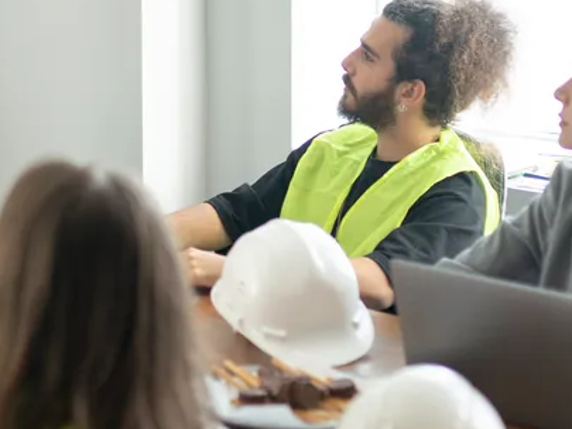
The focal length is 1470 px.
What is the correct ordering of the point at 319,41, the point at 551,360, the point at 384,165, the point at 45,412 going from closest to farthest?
the point at 45,412 → the point at 551,360 → the point at 384,165 → the point at 319,41

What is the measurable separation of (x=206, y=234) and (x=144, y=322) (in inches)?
59.0

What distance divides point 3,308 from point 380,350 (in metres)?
0.85

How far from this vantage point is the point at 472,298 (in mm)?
1735

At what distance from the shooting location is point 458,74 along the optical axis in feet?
8.84

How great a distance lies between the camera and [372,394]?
1384mm

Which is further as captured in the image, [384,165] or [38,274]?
[384,165]

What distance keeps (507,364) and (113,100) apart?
1.95 metres

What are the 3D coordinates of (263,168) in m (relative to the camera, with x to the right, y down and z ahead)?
(-0.06, -0.11, 3.60)

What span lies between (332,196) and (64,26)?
1.13m

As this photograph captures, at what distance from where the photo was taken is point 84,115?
3.57 metres

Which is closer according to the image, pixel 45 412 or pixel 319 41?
pixel 45 412

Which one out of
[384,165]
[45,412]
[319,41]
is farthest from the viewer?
[319,41]

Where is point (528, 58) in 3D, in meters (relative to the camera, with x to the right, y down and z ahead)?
(0.56, -0.37, 3.53)

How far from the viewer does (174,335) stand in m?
1.27

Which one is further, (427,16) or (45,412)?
(427,16)

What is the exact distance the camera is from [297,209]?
9.09 feet

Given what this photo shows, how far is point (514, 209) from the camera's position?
3274 millimetres

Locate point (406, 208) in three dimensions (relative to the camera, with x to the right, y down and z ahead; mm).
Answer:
(205, -11, 2583)

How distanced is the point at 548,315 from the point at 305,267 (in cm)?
38

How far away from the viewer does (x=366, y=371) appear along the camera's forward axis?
6.30ft

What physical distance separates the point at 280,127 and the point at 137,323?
2.28m

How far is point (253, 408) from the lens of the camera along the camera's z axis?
1.72 metres
